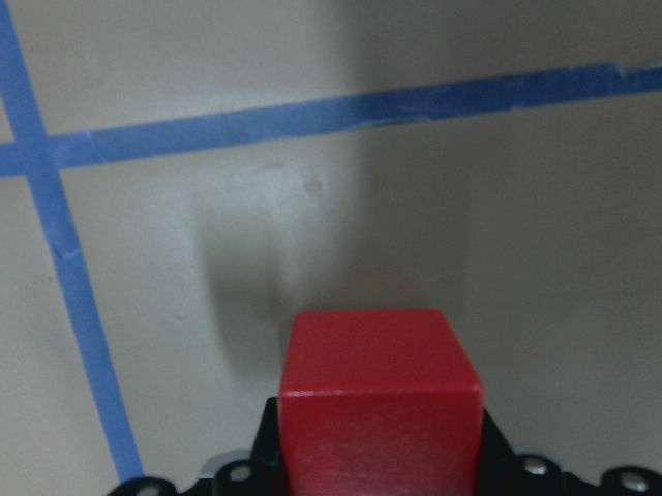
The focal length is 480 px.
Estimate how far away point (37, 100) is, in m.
0.142
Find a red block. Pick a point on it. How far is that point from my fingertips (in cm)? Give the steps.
Where the fingertips would meet: at (370, 421), depth ≈ 16.0 cm
Red block: at (380, 397), depth ≈ 11.6 cm
Forward = object depth − fingertip depth = 11.6 − 16.0 = -4.4 cm
Right of the fingertips ≈ -0.1 cm
Down from the fingertips ≈ -2.2 cm
Straight-line distance = √(forward² + right² + down²) = √((-4.4)² + (-0.1)² + (-2.2)²) = 4.9 cm
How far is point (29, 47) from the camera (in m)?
0.137
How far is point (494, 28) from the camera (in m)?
0.139
